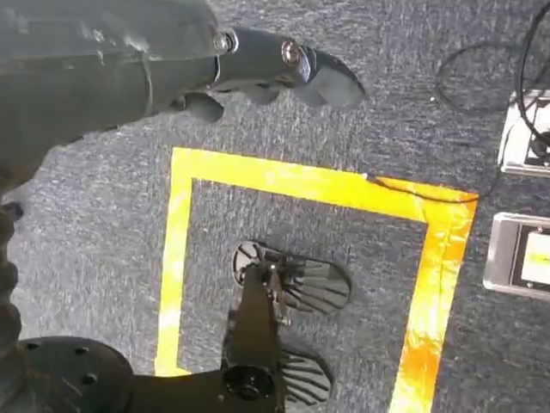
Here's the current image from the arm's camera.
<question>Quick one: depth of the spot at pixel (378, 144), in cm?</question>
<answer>60.9</answer>
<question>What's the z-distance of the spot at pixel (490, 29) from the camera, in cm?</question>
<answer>52.1</answer>
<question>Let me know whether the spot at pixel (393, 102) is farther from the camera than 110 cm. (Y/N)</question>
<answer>N</answer>
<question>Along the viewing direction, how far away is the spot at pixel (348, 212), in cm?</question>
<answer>64.6</answer>
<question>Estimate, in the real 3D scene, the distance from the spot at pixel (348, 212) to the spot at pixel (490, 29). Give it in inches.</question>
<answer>13.5</answer>
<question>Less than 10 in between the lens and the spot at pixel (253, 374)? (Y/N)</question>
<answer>N</answer>
